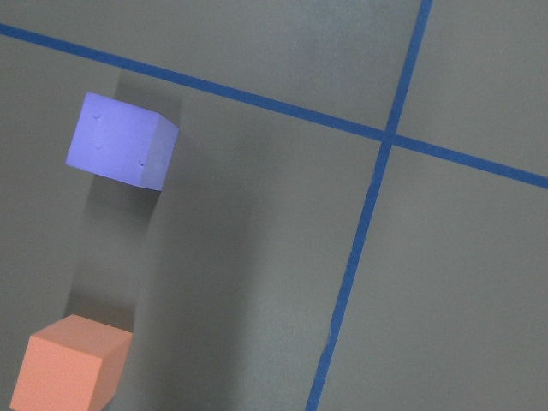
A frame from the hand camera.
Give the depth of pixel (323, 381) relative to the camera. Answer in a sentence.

The estimated depth of pixel (323, 381) from the camera is 36.8 centimetres.

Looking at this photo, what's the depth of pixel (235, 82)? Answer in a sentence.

Along the camera's viewing axis, pixel (235, 82) is 37.0 centimetres out.

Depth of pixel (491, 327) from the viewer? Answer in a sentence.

The camera is separated from pixel (491, 327) by 36.5 centimetres.

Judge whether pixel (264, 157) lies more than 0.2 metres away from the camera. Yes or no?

Yes.

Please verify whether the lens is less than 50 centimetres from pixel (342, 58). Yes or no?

Yes.

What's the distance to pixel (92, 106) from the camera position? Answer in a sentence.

The camera sees pixel (92, 106) at a depth of 31.0 centimetres.

